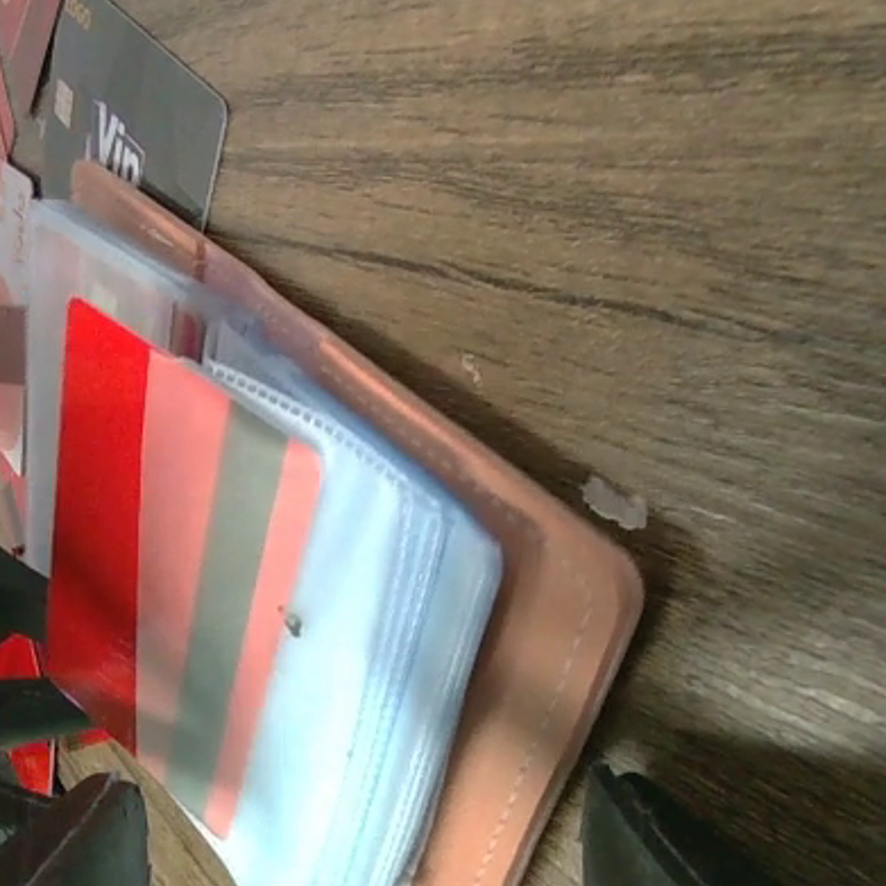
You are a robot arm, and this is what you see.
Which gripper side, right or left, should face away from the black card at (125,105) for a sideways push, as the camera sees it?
right
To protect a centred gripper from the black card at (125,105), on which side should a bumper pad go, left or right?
left
